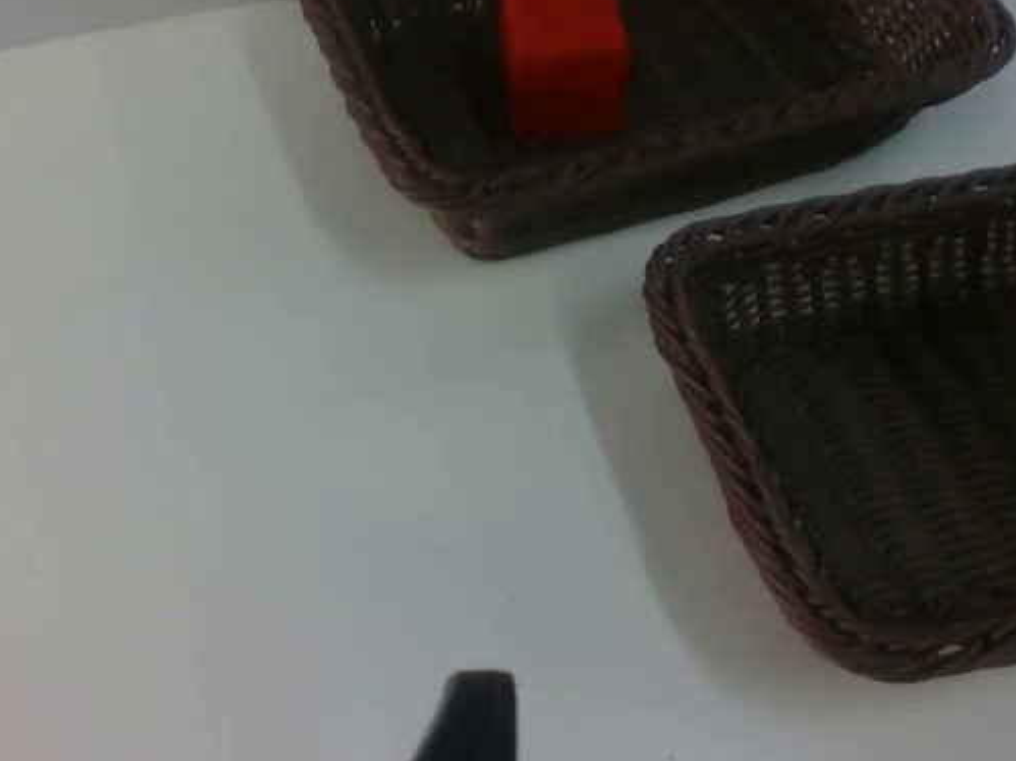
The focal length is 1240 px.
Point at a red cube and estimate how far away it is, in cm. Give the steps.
Pixel: (560, 23)
Edge pixels: (504, 60), (628, 52)
Size in pixels = sqrt((628 - 504)^2 + (60 - 52)^2) = 124 px
Real size ≈ 5.3 cm
Distance from the camera = focal length * real size / size in pixels = 1240 * 5.3 / 124 = 53.0 cm
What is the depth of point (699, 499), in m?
0.491
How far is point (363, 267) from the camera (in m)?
0.551
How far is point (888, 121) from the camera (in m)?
0.557
